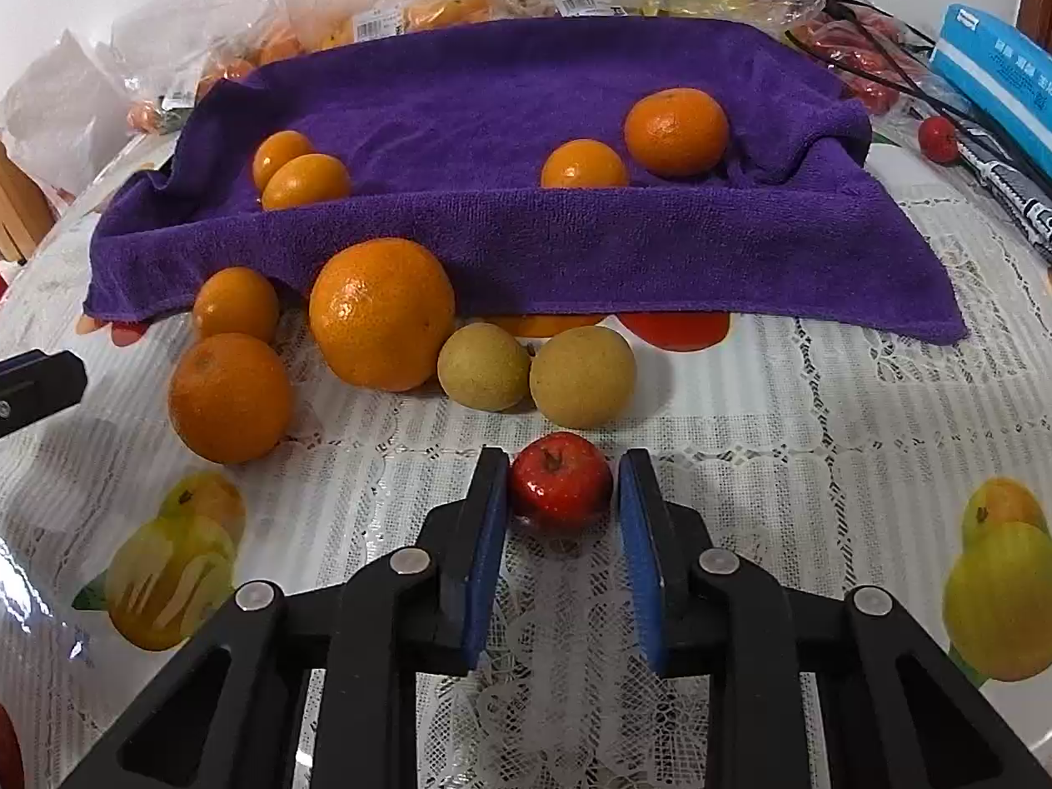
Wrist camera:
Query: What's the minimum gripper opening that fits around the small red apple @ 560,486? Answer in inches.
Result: 0.9 in wide.
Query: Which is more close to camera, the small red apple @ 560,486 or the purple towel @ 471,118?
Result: The small red apple is closest.
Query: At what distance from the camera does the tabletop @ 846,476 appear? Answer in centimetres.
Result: It's roughly 12.0 cm from the lens.
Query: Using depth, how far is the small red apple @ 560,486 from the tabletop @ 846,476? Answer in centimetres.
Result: It's about 7.8 cm.
